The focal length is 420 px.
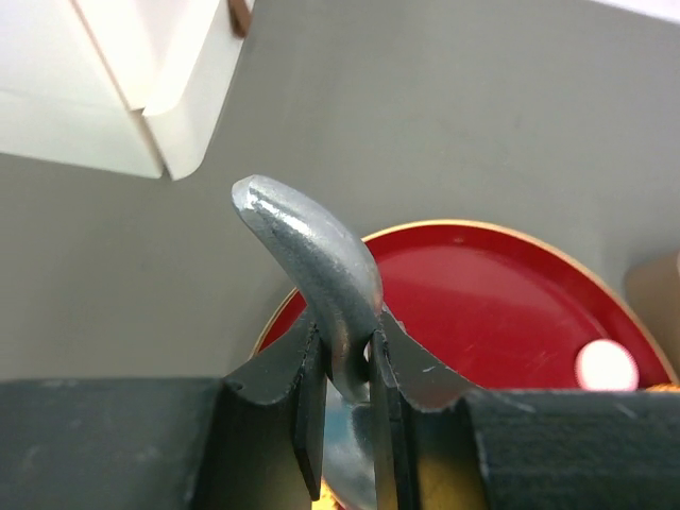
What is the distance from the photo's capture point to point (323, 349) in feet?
0.35

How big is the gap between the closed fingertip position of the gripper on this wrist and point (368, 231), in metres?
0.18

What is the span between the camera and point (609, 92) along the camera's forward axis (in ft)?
1.37

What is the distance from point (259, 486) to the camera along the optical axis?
0.05 m

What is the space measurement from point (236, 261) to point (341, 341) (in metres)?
0.21

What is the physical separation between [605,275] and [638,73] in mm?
249

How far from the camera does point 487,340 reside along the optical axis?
300 mm

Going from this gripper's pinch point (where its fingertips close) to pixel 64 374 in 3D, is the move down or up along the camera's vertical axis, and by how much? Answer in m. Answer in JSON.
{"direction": "down", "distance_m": 0.055}

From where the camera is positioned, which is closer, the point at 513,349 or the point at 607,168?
the point at 513,349

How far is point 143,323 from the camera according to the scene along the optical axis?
0.28 metres

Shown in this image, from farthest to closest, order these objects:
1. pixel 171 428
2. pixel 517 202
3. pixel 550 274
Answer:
1. pixel 517 202
2. pixel 550 274
3. pixel 171 428

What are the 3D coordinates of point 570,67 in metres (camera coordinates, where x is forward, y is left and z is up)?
(0.422, -0.231, 0.194)

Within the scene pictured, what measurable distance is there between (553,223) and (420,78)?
0.18m

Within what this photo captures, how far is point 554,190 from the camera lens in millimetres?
361

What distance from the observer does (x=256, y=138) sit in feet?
1.12

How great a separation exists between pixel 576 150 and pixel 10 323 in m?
0.47

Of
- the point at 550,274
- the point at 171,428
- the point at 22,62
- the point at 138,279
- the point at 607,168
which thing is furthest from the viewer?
the point at 607,168

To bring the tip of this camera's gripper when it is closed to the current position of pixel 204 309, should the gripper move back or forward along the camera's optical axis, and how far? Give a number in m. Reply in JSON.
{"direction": "forward", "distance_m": 0.134}

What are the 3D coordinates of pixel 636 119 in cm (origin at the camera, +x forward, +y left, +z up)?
(40.8, -29.0, 13.5)

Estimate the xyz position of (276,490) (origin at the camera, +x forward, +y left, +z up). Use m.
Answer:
(0.060, 0.010, -0.034)

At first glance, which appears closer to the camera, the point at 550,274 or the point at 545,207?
the point at 550,274

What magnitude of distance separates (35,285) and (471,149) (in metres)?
0.35

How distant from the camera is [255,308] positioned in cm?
28.9

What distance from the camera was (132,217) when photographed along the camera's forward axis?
30.1 centimetres

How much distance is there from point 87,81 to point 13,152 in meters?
0.13

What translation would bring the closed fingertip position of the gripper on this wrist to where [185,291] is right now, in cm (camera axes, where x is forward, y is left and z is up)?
(13.7, 11.2, -0.6)

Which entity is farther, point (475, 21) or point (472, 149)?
point (475, 21)
